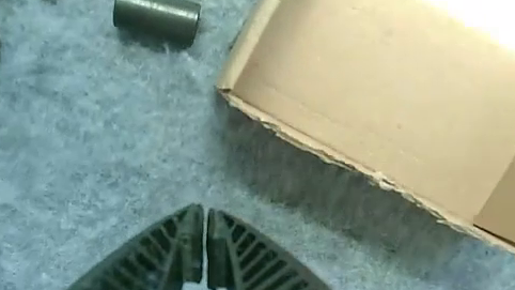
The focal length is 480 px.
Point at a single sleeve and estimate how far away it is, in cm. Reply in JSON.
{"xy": [157, 16], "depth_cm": 19.7}
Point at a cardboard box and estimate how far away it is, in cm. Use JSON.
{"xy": [396, 87], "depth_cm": 22.4}
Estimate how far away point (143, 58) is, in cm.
21.0
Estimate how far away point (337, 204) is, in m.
0.226
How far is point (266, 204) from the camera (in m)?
0.222
